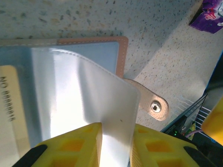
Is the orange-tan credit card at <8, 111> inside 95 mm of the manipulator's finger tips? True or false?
true

